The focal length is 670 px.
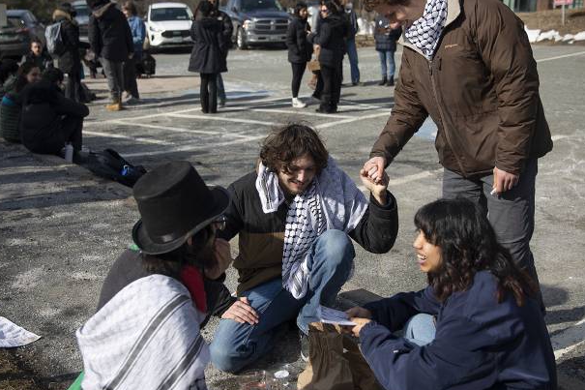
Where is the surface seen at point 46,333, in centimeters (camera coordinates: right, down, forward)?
(-133, 75, 368)

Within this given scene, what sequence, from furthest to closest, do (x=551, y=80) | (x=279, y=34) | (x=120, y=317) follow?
(x=279, y=34), (x=551, y=80), (x=120, y=317)

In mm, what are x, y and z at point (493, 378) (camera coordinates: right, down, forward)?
(640, 585, 2111)

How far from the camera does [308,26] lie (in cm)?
1180

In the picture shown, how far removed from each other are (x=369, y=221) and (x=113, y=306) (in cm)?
151

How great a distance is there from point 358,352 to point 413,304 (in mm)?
351

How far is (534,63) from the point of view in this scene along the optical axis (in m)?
2.92

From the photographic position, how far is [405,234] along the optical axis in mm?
5278

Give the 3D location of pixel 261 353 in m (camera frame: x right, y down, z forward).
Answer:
(-0.15, 0.79, 3.34)

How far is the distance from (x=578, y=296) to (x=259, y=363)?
2.09 meters

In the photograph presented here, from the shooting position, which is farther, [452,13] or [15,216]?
[15,216]

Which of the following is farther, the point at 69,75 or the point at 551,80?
the point at 551,80

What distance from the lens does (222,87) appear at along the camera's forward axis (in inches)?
456

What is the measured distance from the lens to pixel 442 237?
2.22 metres

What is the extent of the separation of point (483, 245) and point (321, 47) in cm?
895

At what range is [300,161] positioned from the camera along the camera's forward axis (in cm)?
320

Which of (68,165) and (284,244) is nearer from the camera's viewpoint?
(284,244)

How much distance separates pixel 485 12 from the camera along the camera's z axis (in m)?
2.91

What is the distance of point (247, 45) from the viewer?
22.6 m

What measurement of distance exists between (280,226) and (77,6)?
22.2m

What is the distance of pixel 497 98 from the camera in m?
3.04

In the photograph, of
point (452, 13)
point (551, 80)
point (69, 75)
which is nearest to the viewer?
point (452, 13)

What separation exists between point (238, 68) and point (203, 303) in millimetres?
15607
